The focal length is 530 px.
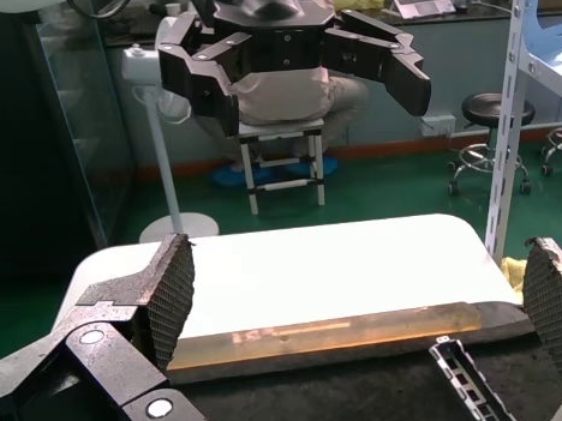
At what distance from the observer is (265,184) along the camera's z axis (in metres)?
2.42

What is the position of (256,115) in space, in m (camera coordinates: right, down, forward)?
(-0.094, -0.379, 2.129)

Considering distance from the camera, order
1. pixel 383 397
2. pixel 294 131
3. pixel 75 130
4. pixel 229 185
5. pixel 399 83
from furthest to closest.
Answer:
pixel 229 185 > pixel 294 131 > pixel 75 130 > pixel 383 397 > pixel 399 83

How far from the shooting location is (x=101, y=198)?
6.737ft

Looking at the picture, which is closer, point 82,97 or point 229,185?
point 82,97

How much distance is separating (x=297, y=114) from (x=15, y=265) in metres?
1.18

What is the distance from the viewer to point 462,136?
9.219 ft

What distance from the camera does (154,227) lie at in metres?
2.25

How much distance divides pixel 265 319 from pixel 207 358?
0.10 metres

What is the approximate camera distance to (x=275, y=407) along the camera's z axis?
0.50m

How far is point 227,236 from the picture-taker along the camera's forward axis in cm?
79.2

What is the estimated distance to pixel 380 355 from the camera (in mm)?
535

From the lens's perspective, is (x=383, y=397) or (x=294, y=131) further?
(x=294, y=131)

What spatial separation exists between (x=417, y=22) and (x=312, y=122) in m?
0.76

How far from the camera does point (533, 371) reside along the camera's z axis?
0.51 meters

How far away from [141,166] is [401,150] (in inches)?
53.46

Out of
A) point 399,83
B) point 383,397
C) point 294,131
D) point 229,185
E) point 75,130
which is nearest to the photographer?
point 399,83

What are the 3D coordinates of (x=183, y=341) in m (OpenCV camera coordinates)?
(-0.105, 0.143, 0.580)

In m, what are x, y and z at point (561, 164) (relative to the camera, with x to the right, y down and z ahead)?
(1.435, -0.235, 2.555)

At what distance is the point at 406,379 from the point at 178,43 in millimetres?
384

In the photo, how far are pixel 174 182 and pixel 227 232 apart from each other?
1.802ft

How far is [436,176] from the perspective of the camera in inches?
102.51

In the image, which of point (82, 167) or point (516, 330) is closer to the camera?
point (516, 330)
